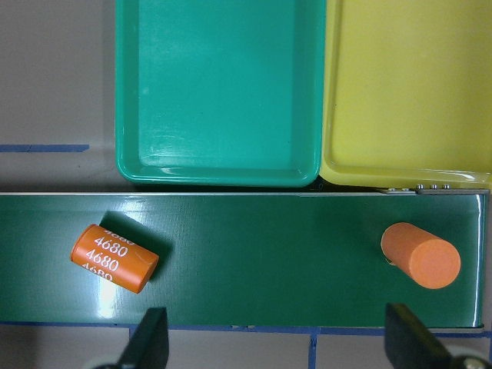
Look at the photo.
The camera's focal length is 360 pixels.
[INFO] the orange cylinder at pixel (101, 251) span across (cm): 4.5
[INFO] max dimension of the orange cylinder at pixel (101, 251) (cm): 8.5
